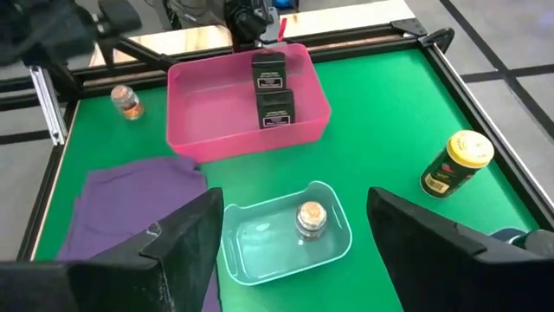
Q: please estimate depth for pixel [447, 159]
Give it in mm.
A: 356 mm.
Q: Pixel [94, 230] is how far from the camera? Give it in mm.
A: 414 mm.
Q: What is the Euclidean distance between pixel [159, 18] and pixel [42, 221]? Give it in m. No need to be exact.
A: 1.50 m.
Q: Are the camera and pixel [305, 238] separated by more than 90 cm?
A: No.
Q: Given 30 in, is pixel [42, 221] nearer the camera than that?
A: Yes.
